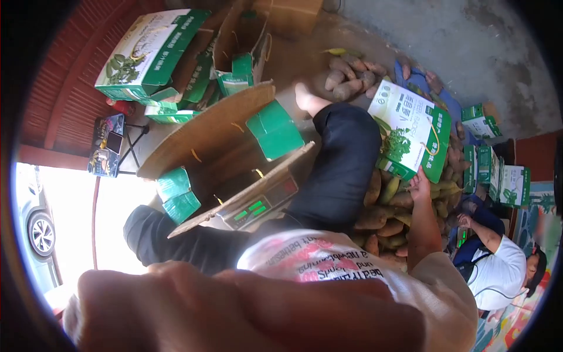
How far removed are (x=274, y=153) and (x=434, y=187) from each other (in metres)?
0.82

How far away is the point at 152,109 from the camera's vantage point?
0.55m

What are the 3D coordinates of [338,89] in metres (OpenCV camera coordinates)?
(0.199, -0.394, 0.749)

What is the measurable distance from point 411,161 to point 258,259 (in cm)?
55.5

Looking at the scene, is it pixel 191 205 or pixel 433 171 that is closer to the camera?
pixel 191 205

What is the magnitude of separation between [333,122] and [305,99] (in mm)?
266

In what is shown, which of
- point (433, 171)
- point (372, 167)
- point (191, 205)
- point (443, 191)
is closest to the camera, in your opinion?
point (191, 205)

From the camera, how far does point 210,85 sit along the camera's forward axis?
55.4cm

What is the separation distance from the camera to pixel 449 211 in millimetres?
905

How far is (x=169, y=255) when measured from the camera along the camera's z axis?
296 mm

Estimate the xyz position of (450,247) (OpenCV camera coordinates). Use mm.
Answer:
(1167, 541, 884)

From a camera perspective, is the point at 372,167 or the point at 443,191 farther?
the point at 443,191

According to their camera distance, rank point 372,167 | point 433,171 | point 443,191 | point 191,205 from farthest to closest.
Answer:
point 443,191, point 433,171, point 372,167, point 191,205

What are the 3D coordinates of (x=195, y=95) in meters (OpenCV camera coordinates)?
(-0.334, -0.267, 0.501)

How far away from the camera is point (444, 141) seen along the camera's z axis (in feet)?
1.64

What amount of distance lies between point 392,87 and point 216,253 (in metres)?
0.85

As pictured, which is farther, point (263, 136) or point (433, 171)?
point (433, 171)

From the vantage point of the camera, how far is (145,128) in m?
0.64

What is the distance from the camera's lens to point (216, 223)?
0.71 meters

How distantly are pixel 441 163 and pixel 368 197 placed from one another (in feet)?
1.20

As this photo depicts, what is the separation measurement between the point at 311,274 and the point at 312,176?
0.30m

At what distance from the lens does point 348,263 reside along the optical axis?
8.62 inches

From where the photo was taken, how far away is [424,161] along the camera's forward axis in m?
0.51
